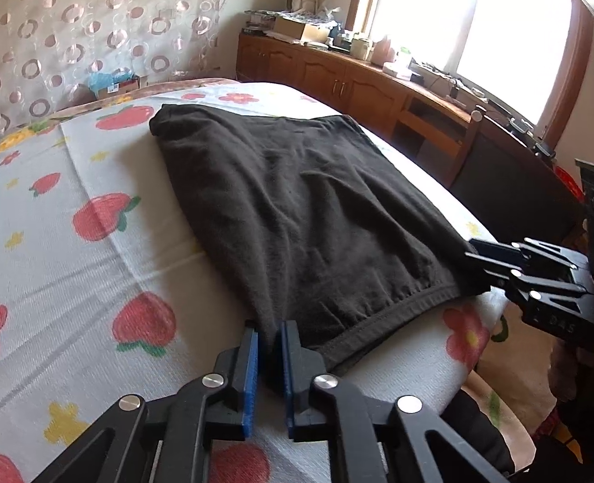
distant one of point (x=403, y=481), point (x=81, y=126) = point (x=81, y=126)
nearest pick (point (x=362, y=384), point (x=352, y=191)) = point (x=362, y=384)
point (x=233, y=206) distance from viewpoint = 16.0 cm
